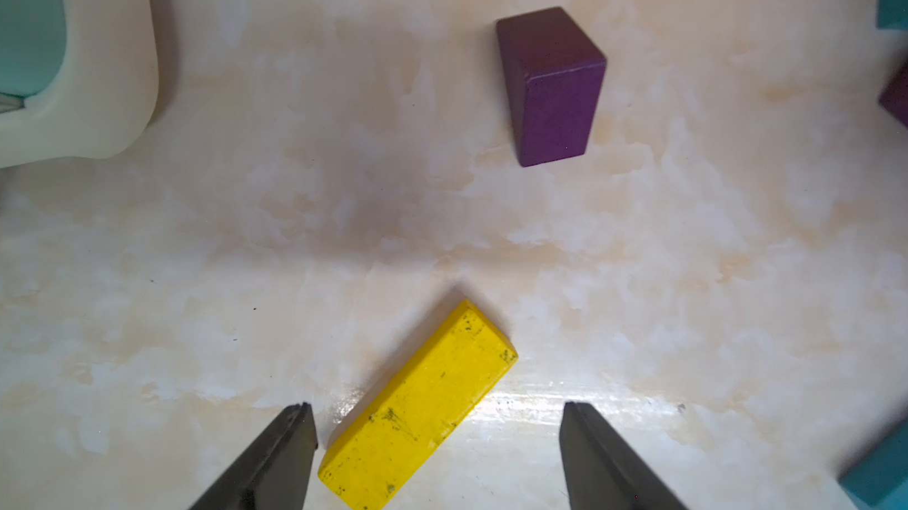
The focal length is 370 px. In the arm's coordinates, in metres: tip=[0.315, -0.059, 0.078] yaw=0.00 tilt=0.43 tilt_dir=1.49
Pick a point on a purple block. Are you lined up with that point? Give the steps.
Purple block: pixel (551, 83)
Spot straight below the gripper: (430, 346)
Offset right in the picture: about 0.042 m
Offset up in the picture: about 0.092 m
Picture right, in the arm's axes = (cos(yaw), sin(yaw)) = (cos(0.00), sin(0.00)) = (1.000, 0.000)
Picture up, in the arm's axes = (-sin(yaw), cos(yaw)) = (0.000, 1.000)
Move = offset right * picture right + offset up * picture up = 0.042 * (1.000, 0.000) + 0.092 * (0.000, 1.000) = (0.042, 0.092) m
Target = tip + move = (0.315, -0.059) + (0.042, 0.092) = (0.357, 0.033) m
Length of the move = sqrt(0.042^2 + 0.092^2) = 0.101 m
Lined up (within 0.02 m)? 0.101 >= 0.02, so no
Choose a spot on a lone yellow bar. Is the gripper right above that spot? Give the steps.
Lone yellow bar: pixel (419, 409)
Spot straight below the gripper: (430, 346)
Offset right in the picture: about -0.005 m
Offset up in the picture: about -0.025 m
Picture right, in the arm's axes = (cos(yaw), sin(yaw)) = (cos(0.00), sin(0.00)) = (1.000, 0.000)
Picture up, in the arm's axes = (-sin(yaw), cos(yaw)) = (0.000, 1.000)
Move = offset right * picture right + offset up * picture up = -0.005 * (1.000, 0.000) + (-0.025) * (0.000, 1.000) = (-0.005, -0.025) m
Target = tip + move = (0.315, -0.059) + (-0.005, -0.025) = (0.310, -0.084) m
Length of the move = sqrt((-0.005)^2 + (-0.025)^2) = 0.025 m
Lined up (within 0.02 m)? 0.025 >= 0.02, so no
